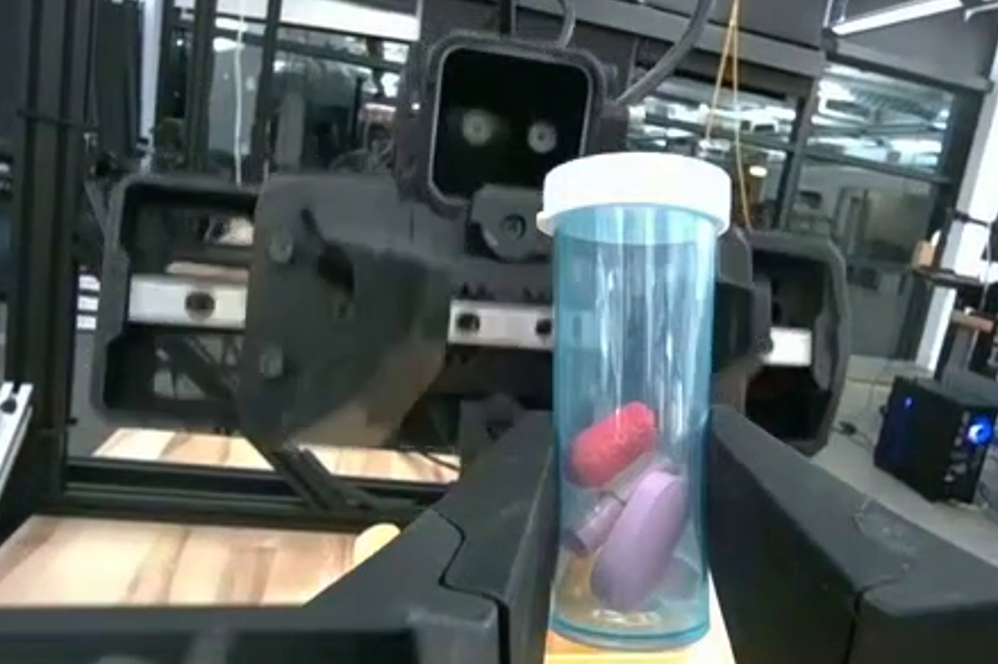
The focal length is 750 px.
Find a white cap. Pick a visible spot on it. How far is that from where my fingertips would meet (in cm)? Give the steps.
Where the fingertips would meet: pixel (642, 449), depth ≈ 10.9 cm
White cap: pixel (635, 178), depth ≈ 9.2 cm
Ahead = object depth − fingertip depth = 9.2 − 10.9 = -1.7 cm
Right of the fingertips ≈ -0.3 cm
Down from the fingertips ≈ -3.6 cm
Straight-line distance = √(ahead² + right² + down²) = √((-1.7)² + (-0.3)² + (-3.6)²) = 4.0 cm
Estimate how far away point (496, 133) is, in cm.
20.2
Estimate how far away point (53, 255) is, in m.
0.53
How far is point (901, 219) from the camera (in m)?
5.09
